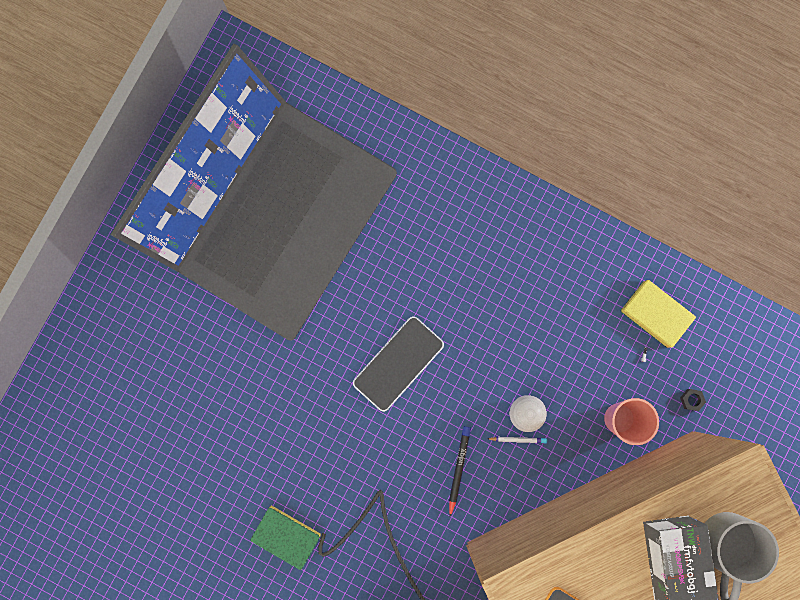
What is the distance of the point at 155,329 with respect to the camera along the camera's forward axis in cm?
159.2

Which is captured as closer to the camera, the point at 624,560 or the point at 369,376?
the point at 624,560

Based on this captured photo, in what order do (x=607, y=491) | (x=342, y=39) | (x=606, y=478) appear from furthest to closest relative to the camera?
(x=342, y=39), (x=606, y=478), (x=607, y=491)

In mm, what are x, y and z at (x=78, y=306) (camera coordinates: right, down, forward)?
(-512, 10, 1595)

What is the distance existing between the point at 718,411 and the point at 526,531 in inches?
15.19

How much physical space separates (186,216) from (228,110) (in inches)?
6.90

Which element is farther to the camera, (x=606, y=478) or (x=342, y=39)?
(x=342, y=39)

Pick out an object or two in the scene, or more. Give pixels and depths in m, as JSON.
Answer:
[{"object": "cup", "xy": [632, 421], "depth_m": 1.579}, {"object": "marker", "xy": [459, 468], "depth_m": 1.565}]

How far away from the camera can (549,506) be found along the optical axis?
1.54m

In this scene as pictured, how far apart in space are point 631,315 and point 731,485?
0.36 meters

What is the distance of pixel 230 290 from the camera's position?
1585 millimetres

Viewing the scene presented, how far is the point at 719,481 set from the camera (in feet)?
4.21

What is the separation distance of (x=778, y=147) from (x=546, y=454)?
52.79 inches

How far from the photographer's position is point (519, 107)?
2526mm

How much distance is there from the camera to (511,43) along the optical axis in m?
2.54

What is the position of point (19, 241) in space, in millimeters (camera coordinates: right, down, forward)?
(-949, -146, 2499)

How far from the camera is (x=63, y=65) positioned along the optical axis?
2.53 meters

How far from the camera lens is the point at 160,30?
57.29 inches
